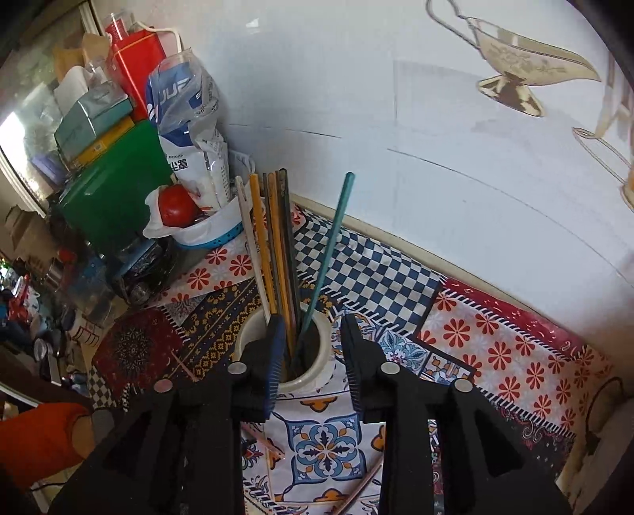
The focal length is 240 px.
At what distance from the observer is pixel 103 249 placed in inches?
14.72

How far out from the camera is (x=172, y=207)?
33.8 cm

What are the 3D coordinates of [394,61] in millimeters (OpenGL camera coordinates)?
(69, 163, -141)

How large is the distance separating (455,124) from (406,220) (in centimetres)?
14.3

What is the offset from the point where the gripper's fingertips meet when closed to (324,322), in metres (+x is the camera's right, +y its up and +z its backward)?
(0.013, -0.019, -0.091)

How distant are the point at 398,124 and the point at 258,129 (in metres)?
0.224

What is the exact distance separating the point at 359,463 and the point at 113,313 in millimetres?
542

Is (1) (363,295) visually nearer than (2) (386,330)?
No

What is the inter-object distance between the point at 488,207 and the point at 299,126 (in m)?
0.235

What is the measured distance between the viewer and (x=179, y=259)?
399 mm

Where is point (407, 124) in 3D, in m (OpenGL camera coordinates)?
(0.088, 0.125, -0.184)

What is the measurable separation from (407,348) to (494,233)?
0.169 m

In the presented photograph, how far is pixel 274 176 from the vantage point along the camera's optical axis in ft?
0.636

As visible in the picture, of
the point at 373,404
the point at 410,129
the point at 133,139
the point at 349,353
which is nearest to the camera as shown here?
the point at 373,404

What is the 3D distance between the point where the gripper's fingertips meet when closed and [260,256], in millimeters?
119

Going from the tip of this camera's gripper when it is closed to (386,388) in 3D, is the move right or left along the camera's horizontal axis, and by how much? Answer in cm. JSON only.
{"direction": "right", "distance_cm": 2.5}

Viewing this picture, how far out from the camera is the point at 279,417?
0.826 ft

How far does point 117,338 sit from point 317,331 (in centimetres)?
39.9

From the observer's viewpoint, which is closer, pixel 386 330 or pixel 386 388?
pixel 386 388

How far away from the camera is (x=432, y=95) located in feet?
0.473

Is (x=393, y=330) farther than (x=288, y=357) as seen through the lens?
Yes

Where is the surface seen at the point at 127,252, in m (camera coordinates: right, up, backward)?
(-0.370, 0.019, -0.398)

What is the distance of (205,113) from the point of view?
23.4 centimetres

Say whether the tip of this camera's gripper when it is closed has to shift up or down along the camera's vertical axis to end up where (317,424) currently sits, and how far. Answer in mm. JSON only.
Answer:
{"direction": "down", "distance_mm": 154}

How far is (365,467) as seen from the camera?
0.653ft

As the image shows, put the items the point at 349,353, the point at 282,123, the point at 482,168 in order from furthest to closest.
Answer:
1. the point at 282,123
2. the point at 482,168
3. the point at 349,353

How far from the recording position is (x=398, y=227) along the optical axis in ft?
0.981
